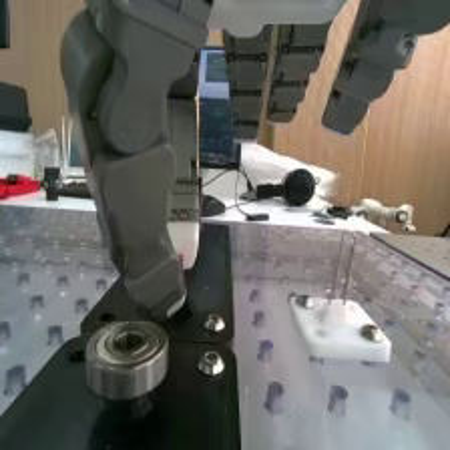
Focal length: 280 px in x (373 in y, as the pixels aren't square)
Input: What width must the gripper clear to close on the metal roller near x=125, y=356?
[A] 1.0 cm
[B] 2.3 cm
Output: B
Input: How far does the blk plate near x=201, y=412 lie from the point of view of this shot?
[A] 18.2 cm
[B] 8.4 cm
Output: B
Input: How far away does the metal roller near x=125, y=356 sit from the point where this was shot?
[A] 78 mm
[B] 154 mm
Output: A
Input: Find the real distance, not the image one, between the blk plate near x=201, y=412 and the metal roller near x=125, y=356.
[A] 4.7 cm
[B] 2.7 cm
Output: B
